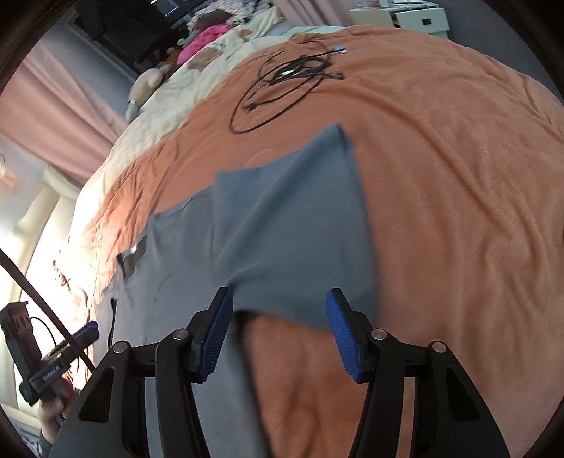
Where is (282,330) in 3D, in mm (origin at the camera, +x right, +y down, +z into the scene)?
(0, 83, 190)

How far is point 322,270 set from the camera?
187 millimetres

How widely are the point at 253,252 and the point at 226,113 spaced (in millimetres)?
369

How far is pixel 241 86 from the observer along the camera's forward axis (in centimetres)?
45.4

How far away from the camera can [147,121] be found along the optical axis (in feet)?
2.427

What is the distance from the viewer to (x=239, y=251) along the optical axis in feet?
0.747

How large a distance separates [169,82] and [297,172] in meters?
1.271

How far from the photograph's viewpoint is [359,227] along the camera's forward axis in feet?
0.601

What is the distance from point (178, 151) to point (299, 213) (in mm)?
420

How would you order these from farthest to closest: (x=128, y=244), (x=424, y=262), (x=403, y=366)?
(x=128, y=244)
(x=424, y=262)
(x=403, y=366)

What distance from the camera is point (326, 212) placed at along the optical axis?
200mm

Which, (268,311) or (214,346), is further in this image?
(268,311)

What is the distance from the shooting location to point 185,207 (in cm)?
33.7

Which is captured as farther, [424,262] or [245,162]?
[245,162]

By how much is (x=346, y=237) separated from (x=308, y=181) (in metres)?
0.071

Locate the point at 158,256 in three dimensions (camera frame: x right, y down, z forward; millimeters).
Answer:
(-202, 29, 324)

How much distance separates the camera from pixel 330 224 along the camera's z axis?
0.196 m
